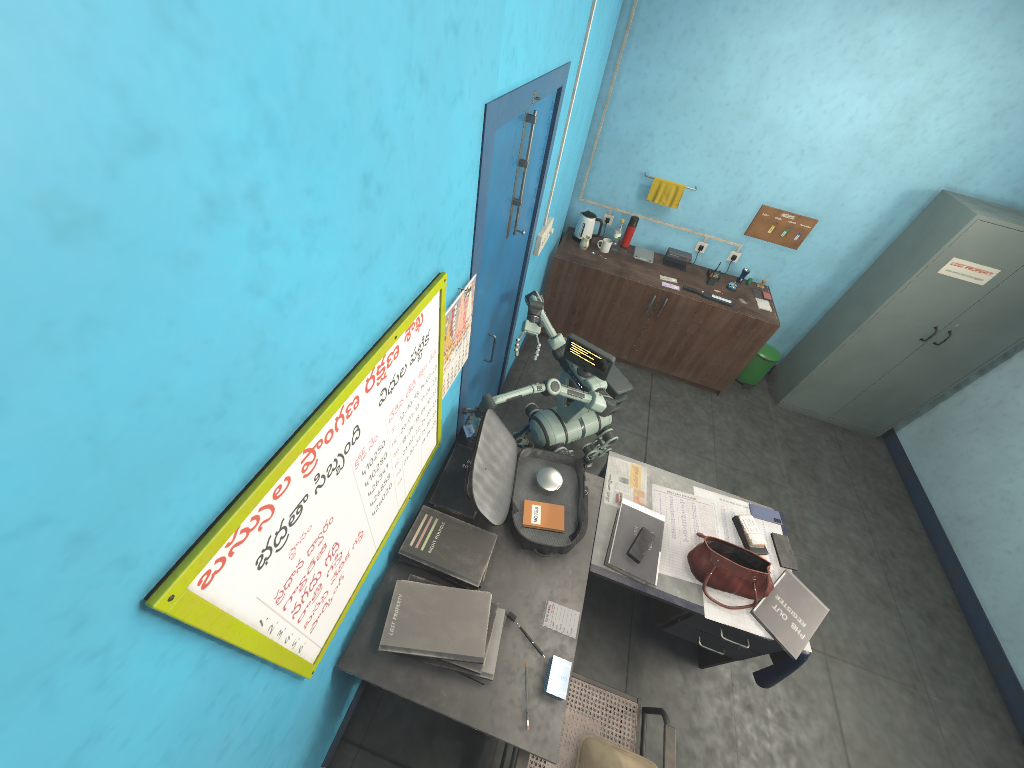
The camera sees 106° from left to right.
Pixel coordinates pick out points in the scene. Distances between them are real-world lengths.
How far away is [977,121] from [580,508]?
334.8 centimetres

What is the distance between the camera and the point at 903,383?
3.055 meters

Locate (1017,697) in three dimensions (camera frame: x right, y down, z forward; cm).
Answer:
(280.3, 173.8, 212.7)

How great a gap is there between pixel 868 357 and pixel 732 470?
1391mm

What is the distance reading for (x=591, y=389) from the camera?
2.026 m

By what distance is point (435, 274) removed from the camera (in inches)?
38.01

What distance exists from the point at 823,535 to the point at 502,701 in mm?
2680

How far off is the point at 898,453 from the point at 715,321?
80.64 inches

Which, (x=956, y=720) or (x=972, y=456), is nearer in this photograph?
(x=956, y=720)

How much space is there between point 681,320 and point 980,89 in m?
2.003

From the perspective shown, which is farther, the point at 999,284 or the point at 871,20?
the point at 999,284

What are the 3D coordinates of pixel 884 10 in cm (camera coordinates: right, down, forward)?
(207.7, -208.3, 213.9)

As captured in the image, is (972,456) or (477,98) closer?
(477,98)

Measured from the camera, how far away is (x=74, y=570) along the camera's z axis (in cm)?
36.0

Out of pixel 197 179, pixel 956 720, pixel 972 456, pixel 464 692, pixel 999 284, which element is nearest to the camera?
pixel 197 179

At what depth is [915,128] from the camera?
94.86 inches

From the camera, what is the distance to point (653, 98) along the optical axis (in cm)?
269.7

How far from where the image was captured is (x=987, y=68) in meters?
2.167

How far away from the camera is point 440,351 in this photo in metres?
1.151

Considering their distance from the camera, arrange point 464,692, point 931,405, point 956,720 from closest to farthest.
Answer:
1. point 464,692
2. point 956,720
3. point 931,405

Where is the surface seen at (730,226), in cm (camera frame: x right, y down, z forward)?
(175.9, -126.8, 308.8)

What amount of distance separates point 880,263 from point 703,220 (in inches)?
51.22

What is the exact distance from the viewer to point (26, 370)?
28.0 centimetres
